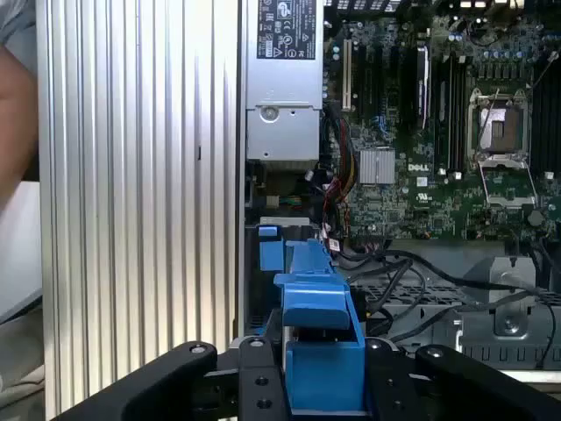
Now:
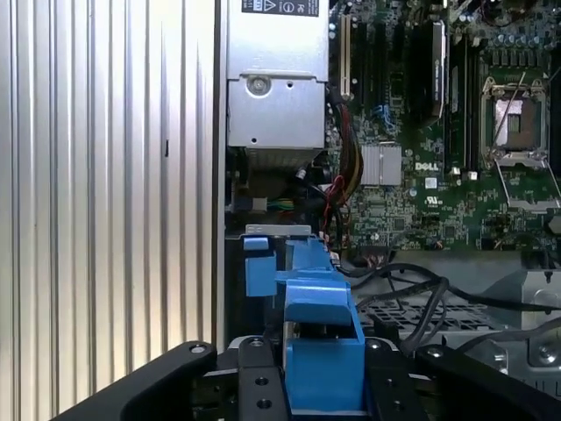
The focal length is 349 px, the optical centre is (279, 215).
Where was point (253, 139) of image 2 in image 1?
[265, 154]
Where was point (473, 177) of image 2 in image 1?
[458, 177]
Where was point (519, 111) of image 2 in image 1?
[502, 118]
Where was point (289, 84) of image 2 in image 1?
[292, 112]
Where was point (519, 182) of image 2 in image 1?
[502, 181]
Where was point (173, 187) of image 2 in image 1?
[205, 184]
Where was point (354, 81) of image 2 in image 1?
[355, 96]
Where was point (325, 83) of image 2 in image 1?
[320, 110]
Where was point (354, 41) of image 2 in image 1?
[355, 61]
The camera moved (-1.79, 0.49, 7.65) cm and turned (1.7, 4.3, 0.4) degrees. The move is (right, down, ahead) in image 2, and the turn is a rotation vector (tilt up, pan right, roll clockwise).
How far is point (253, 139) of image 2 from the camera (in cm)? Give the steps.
In image 1: (265, 154)
Lens distortion: small
Corrected for the turn = (265, 154) rotated by (-1.7, -4.3, -0.4) degrees = (238, 164)
Parallax in y = 164 - 139 = 25 px
Pixels from centre = 164 - 215 = -51 px
Depth = (focal length * move down - pixels from centre * move ahead) / parallax = (349 * 0.49 - (-51) * 7.65) / 25 = (171.01 - (-390.15)) / 25 = 561.16 / 25 = 22.4 cm
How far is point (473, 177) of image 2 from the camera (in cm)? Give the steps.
In image 1: (458, 177)
Lens distortion: small
Corrected for the turn = (458, 177) rotated by (-1.7, -4.3, -0.4) degrees = (425, 187)
Parallax in x = 425 - 473 = -48 px
Pixels from centre = 425 - 279 = 146 px
Depth = (focal length * move right - pixels from centre * move ahead) / parallax = (349 * (-1.79) - 146 * 7.65) / (-48) = (-624.71 - 1116.9) / (-48) = -1741.61 / (-48) = 36.3 cm
